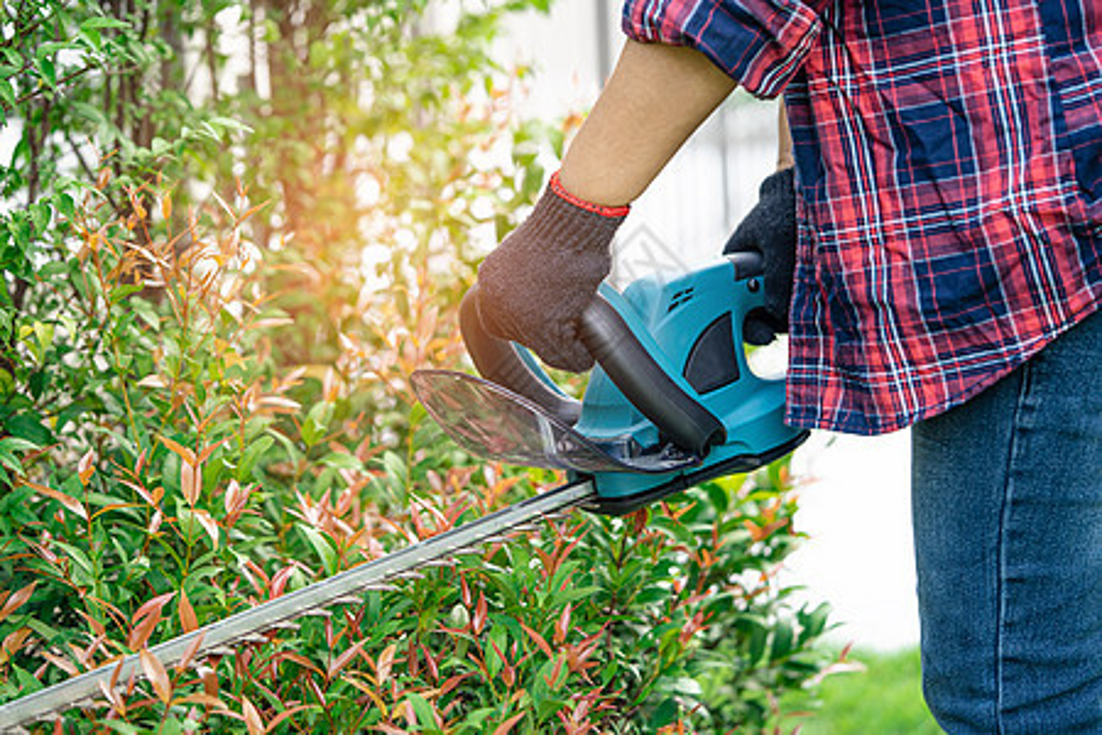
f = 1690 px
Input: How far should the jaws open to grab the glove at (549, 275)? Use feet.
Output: 0.3
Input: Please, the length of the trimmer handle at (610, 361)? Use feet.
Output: 0.8
